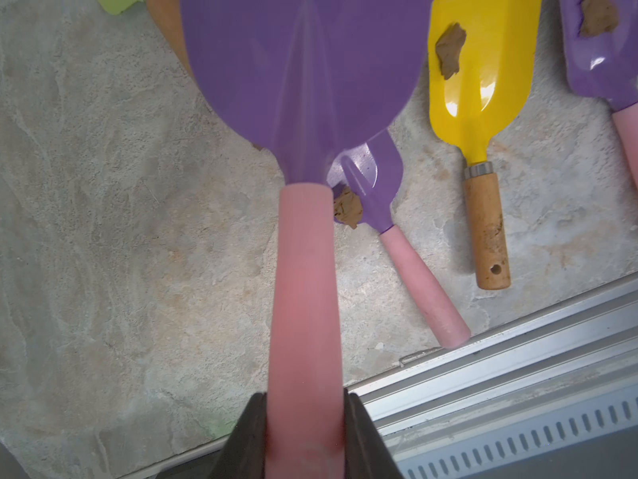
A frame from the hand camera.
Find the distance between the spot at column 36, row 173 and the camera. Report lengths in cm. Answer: 22.8 cm
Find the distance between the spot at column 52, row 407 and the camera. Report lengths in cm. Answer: 27.3 cm
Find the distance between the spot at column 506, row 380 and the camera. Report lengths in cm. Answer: 24.8 cm
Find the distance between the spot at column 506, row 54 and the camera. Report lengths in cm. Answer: 19.3 cm
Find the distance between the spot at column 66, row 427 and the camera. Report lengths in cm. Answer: 27.7 cm
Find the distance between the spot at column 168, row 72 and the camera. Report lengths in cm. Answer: 21.0 cm
